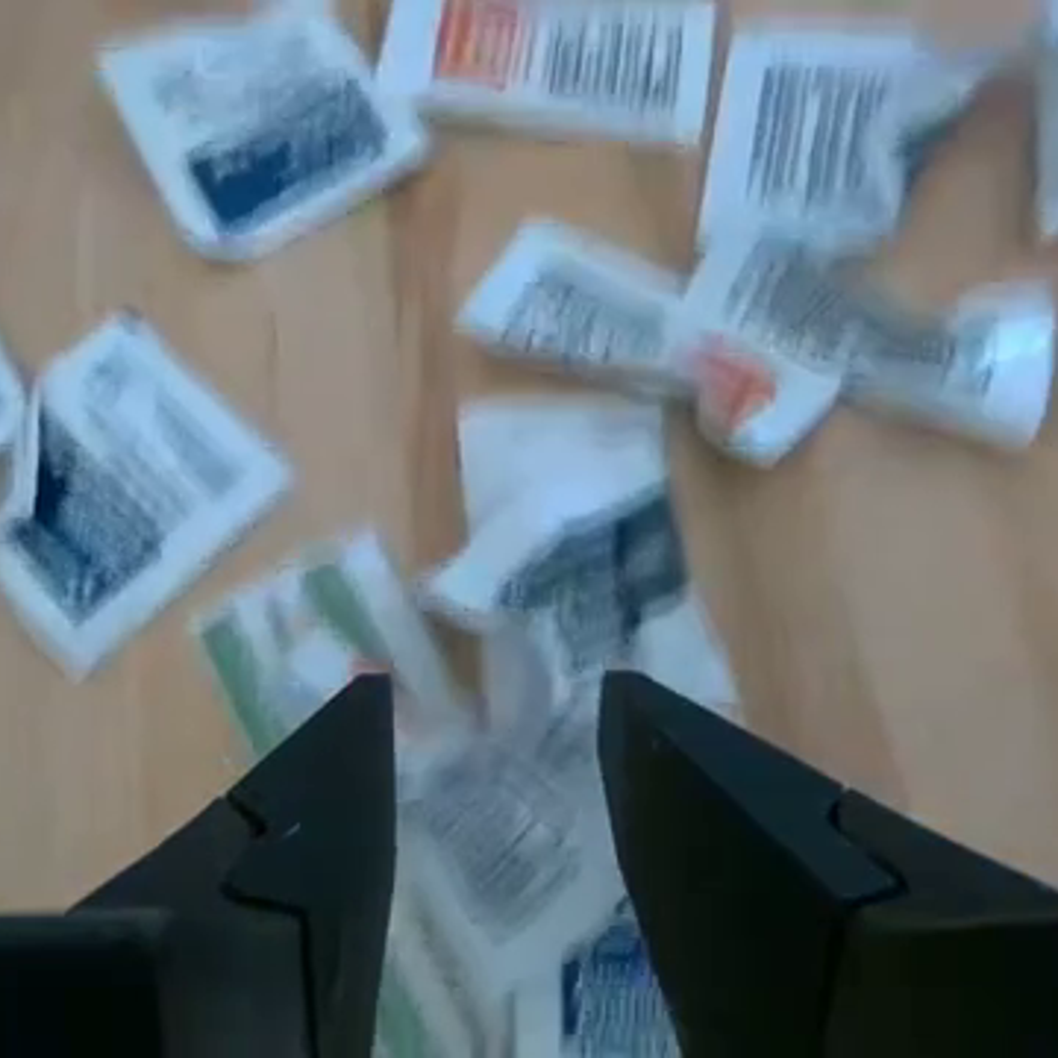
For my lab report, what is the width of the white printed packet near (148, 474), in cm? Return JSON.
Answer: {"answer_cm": 5}
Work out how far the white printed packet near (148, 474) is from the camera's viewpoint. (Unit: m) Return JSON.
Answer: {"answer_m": 0.17}
